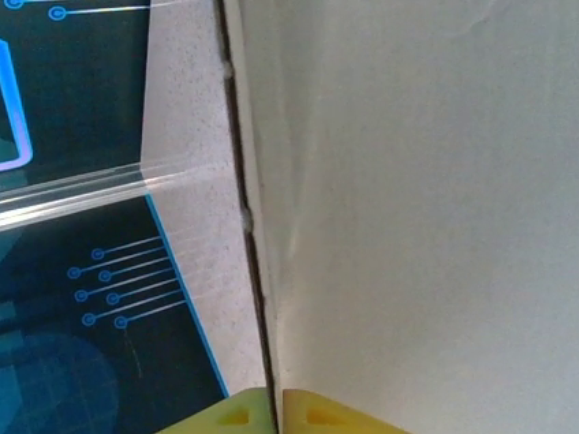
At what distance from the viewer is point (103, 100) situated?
678mm

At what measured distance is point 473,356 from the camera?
0.246m

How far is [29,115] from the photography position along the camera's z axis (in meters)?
0.644

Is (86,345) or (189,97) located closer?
(189,97)

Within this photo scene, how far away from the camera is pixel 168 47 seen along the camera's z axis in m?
0.522

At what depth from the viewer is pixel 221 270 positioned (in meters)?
0.554

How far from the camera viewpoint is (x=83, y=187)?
0.792 meters

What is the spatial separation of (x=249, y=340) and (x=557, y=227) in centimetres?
38.9

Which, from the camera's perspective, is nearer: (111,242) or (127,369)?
(127,369)

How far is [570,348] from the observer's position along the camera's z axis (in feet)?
0.642

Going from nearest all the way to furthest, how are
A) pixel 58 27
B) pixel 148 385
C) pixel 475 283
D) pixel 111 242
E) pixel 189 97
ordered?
1. pixel 475 283
2. pixel 189 97
3. pixel 58 27
4. pixel 148 385
5. pixel 111 242

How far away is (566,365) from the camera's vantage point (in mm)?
199

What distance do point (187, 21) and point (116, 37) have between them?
0.182 m

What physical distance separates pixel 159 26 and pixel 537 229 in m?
0.447

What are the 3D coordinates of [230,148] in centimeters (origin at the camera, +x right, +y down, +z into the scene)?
(-5.0, -5.7, 44.4)

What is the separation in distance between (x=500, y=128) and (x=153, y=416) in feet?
2.061

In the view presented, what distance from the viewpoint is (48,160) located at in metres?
0.733

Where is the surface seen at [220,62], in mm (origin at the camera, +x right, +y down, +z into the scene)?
(-54, -122, 420)

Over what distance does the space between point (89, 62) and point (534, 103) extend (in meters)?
0.553

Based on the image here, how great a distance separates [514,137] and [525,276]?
5.4cm

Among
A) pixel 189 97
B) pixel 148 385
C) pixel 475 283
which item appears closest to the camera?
pixel 475 283

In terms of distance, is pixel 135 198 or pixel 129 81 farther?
pixel 135 198

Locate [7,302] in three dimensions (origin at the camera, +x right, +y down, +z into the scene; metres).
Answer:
(-0.382, 0.115, 0.709)
